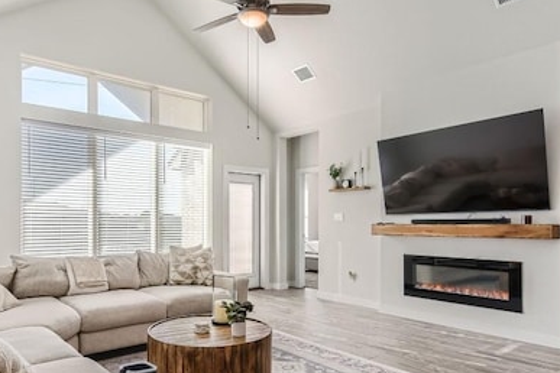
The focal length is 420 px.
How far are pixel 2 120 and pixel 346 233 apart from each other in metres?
4.75

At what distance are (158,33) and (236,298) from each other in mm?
4039

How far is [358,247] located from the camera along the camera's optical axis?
6.19 meters

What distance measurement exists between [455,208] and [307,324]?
2.13 m

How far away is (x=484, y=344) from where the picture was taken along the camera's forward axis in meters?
4.26

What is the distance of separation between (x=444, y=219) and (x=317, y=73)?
2.56 metres

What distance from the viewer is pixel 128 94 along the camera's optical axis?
583 cm

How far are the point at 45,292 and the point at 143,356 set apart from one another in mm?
1131

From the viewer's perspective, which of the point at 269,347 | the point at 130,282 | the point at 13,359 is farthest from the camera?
the point at 130,282

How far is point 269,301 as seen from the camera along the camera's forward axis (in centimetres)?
617

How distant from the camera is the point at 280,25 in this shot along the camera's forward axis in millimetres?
5662

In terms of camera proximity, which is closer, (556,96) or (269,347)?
(269,347)

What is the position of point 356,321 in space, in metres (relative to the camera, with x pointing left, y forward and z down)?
(-0.89, 5.01, 1.62)

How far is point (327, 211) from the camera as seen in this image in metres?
6.67

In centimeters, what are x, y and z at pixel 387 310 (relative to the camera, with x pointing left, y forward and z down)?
(-136, 555, 163)

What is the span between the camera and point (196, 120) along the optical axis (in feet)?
22.0

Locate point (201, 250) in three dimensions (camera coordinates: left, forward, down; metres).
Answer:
(0.94, 4.88, 0.78)

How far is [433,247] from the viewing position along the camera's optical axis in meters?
5.28

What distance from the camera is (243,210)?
7295mm

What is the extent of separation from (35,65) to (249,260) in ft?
14.5

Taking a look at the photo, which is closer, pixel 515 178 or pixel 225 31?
pixel 515 178

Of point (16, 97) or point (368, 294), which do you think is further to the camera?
point (368, 294)

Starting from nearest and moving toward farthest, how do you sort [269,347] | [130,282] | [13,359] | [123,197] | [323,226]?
[13,359]
[269,347]
[130,282]
[123,197]
[323,226]
